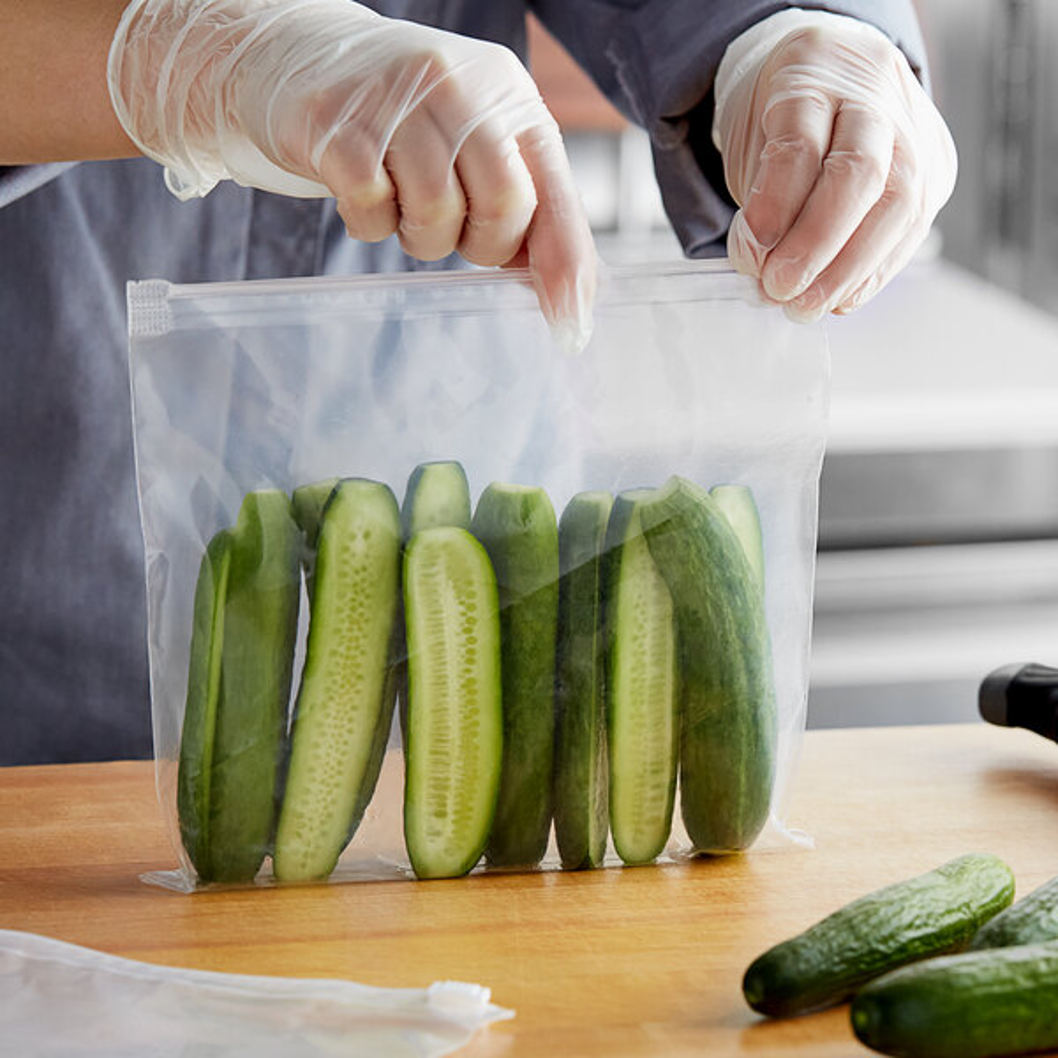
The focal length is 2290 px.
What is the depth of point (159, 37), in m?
0.695
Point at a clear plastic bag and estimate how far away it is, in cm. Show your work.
Position in the image: (478, 417)
Endpoints: (140, 459), (822, 427)
Span in pixels = sqrt((822 - 140)^2 + (459 - 427)^2) = 683 px
Real span: about 20.1 cm
Distance = focal length * real span / span in pixels = 2290 * 20.1 / 683 = 67.4 cm
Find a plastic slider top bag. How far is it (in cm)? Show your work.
Position in the image: (473, 570)
Endpoints: (150, 591), (812, 549)
Span in pixels = sqrt((812 - 150)^2 + (591 - 549)^2) = 663 px
Real span: about 19.3 cm
Distance = focal length * real span / span in pixels = 2290 * 19.3 / 663 = 66.7 cm
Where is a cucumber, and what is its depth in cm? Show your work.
Position in the image: (341, 683)
Endpoints: (312, 877), (372, 482)
Span in pixels = sqrt((372 - 312)^2 + (877 - 482)^2) = 400 px
Real span: about 11.5 cm
Distance = focal length * real span / span in pixels = 2290 * 11.5 / 400 = 65.8 cm
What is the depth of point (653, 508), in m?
0.670
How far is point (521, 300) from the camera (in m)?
0.672
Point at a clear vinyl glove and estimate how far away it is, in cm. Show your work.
Position in the image: (826, 157)
Endpoints: (812, 13), (843, 312)
Span in pixels = sqrt((843 - 812)^2 + (312 - 13)^2) = 301 px
Real span: about 9.4 cm
Distance = focal length * real span / span in pixels = 2290 * 9.4 / 301 = 71.5 cm
